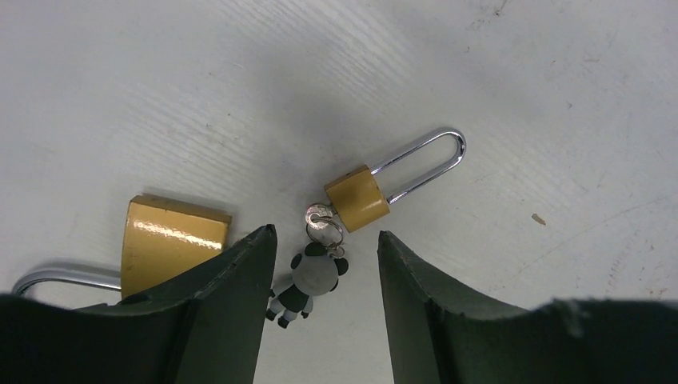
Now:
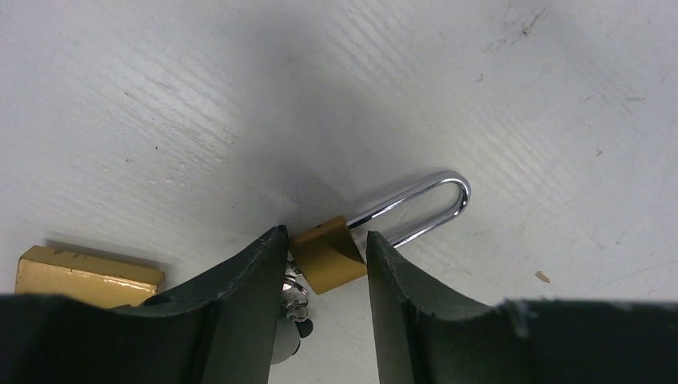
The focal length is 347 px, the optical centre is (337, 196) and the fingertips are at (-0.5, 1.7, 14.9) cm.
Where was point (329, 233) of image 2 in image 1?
[357, 179]
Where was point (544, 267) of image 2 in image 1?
[539, 210]
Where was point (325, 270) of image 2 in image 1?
[354, 210]
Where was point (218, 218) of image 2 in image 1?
[273, 171]
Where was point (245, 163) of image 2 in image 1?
[293, 125]
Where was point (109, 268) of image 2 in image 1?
[192, 210]
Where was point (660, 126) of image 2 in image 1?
[616, 82]
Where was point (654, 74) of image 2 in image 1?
[602, 40]
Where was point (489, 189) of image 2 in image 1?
[483, 139]
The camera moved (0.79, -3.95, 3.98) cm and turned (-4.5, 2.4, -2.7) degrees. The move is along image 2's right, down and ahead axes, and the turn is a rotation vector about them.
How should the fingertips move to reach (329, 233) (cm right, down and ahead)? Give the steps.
Same point in image 1: (357, 179)
Lens distortion: small
Without the rotation = (357, 179) rotated by (4.5, -2.4, 2.7) degrees = (344, 152)
Disparity in y = 152 - 233 = -81 px
Pixels from centre = 152 - 196 = -44 px
Depth = (focal length · move down - pixels from centre · move ahead) / disparity = (347 · (-3.95) - (-44) · 3.98) / (-81) = (-1370.65 - (-175.12)) / (-81) = -1195.53 / (-81) = 14.8 cm
Right of the camera = (x - centre x) · depth / focal length = (329 - 337) · 14.8 / 347 = -0.3 cm
Down from the camera = (y - centre y) · depth / focal length = (233 - 196) · 14.8 / 347 = 1.6 cm
Offset = (right, down, depth) - fingertips = (-0.3, 1.6, 14.8) - (-0.5, 1.7, 14.9) = (0.2, -0.1, -0.1) cm
Between the fingers? yes
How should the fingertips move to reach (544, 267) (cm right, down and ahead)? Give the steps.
Same point in image 1: (539, 210)
Lens distortion: small
Without the rotation = (539, 210) rotated by (4.5, -2.4, 2.7) degrees = (520, 192)
Disparity in y = 192 - 267 = -75 px
Pixels from centre = 192 - 196 = -4 px
Depth = (focal length · move down - pixels from centre · move ahead) / disparity = (347 · (-3.95) - (-4) · 3.98) / (-75) = (-1370.65 - (-15.92)) / (-75) = -1354.73 / (-75) = 18.1 cm
Right of the camera ≈ 11.0 cm
Down from the camera ≈ 3.7 cm
Offset = (right, down, depth) - fingertips = (11.0, 3.7, 18.1) - (-0.5, 1.7, 14.9) = (11.5, 2.0, 3.2) cm
Between the fingers? no
